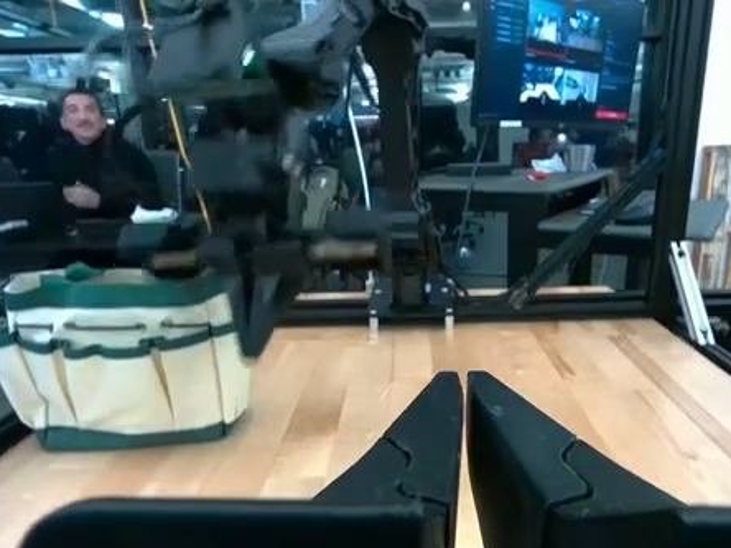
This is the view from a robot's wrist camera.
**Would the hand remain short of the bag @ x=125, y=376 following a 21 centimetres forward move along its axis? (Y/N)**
Y

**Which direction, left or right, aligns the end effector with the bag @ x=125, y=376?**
Pretty sure it's left.

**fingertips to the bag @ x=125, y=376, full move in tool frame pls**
Move 24.0 centimetres left, 14.7 centimetres down and 28.3 centimetres forward.

